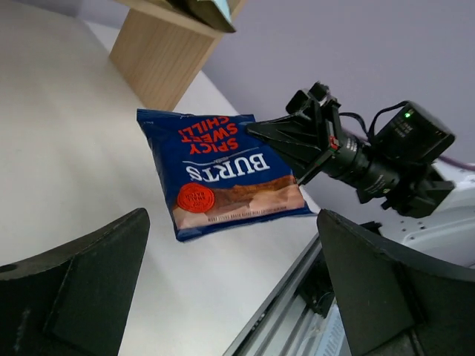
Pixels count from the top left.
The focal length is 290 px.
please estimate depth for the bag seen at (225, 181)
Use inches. roughly 9.8 in
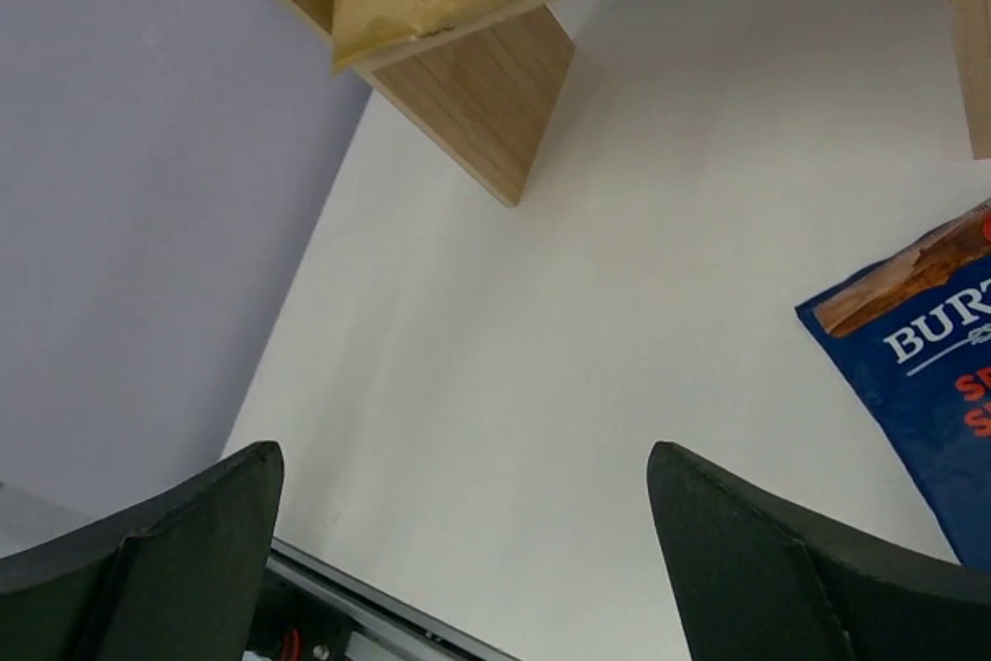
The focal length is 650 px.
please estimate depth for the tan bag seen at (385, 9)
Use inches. roughly 16.5 in
